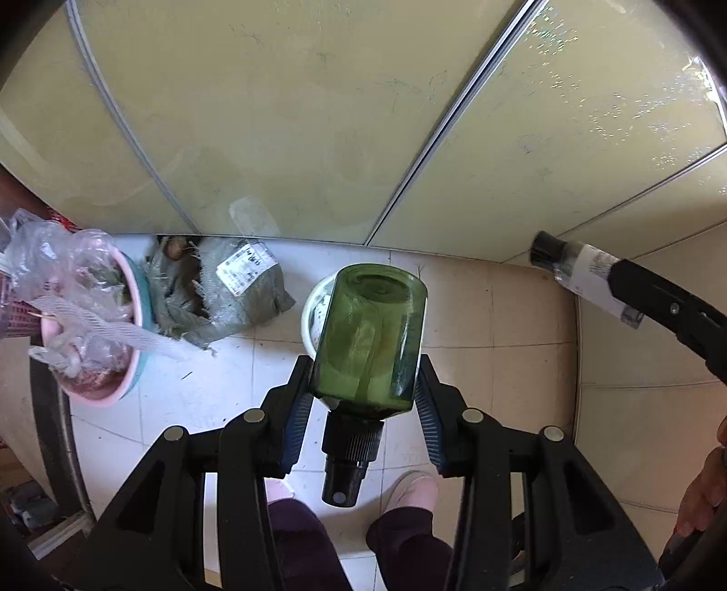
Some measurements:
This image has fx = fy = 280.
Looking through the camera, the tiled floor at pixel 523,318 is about 661 mm away.
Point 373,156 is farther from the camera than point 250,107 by 82 mm.
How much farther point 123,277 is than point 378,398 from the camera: 286 mm.
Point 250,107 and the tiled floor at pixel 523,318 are 743 mm apart.
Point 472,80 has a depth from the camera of 167 mm.
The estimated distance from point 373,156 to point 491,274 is 505 mm.
